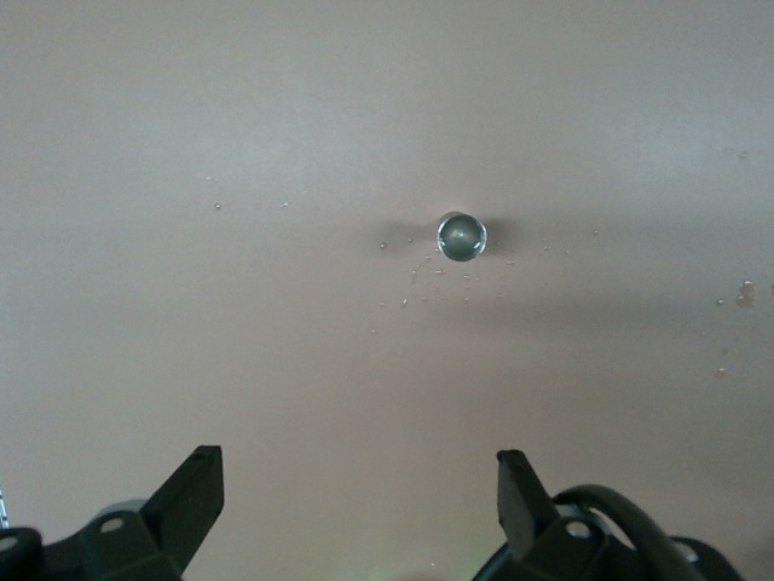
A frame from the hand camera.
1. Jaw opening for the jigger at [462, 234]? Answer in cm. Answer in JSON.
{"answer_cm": 4.9}
